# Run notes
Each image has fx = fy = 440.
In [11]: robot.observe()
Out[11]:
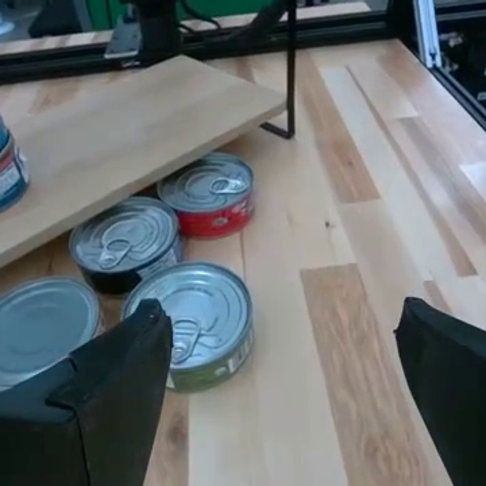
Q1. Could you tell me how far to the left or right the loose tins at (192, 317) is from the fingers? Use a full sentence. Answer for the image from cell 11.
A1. For the fingers to line up with the loose tins at (192, 317), the hand should shift 1.7 inches left.

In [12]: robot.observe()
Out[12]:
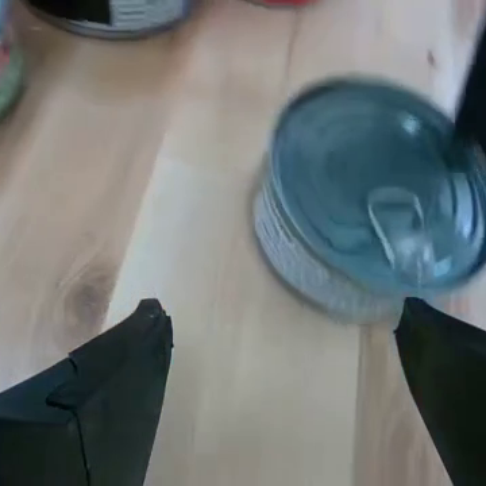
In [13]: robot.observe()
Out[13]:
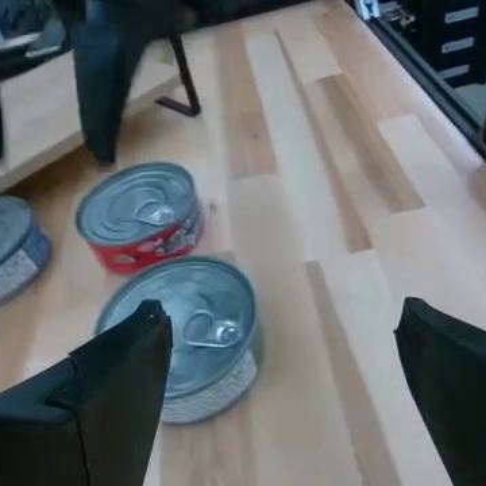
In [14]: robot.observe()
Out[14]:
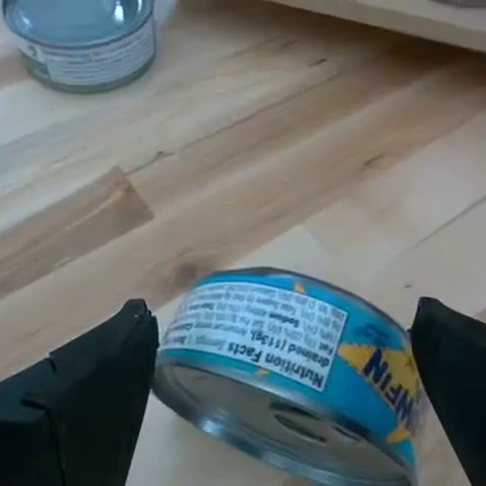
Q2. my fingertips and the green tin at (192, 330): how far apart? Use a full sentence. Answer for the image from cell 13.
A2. The straight-line distance between the gripper tips and the green tin at (192, 330) is 4.5 inches.

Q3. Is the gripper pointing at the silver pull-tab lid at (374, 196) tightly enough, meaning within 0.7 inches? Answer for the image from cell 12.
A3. Nope

